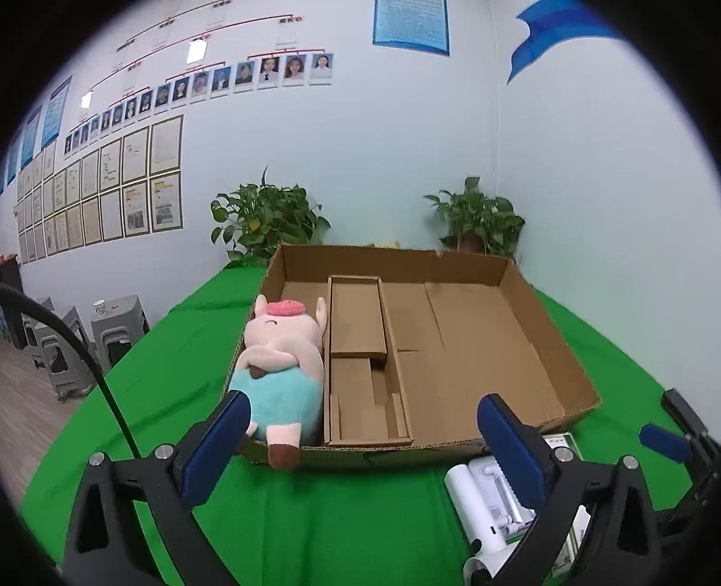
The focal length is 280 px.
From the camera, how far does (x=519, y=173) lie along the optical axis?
0.959 m

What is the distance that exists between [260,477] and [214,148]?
56.90 inches

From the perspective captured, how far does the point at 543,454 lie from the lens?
0.060m

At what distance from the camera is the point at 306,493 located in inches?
9.28

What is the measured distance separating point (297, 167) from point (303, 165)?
0.033 meters

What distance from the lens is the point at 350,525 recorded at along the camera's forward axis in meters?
0.206

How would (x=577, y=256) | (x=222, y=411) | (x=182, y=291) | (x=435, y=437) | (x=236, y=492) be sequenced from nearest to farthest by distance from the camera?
(x=222, y=411), (x=236, y=492), (x=435, y=437), (x=577, y=256), (x=182, y=291)

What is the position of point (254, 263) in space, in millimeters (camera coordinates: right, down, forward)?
(-405, -180, 979)

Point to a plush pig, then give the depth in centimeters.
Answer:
(282,365), 25.0 centimeters

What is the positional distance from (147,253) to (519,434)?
1.838 meters

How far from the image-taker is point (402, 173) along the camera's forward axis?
1182 mm

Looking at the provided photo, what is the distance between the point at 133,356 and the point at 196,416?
0.837 feet

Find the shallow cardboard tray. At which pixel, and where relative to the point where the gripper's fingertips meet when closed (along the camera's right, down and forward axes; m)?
[559,343], offset (0.306, 0.016, 0.215)

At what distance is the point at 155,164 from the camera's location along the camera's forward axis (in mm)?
1064

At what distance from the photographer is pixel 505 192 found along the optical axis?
3.625 feet

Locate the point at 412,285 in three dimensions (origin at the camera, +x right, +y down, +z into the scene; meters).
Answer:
(0.096, -0.048, 0.519)

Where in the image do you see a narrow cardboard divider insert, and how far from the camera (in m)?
(361, 361), 0.337 m

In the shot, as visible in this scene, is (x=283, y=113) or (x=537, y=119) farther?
(x=283, y=113)

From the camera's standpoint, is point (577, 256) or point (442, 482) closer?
point (442, 482)

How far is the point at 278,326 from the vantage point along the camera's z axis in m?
0.283
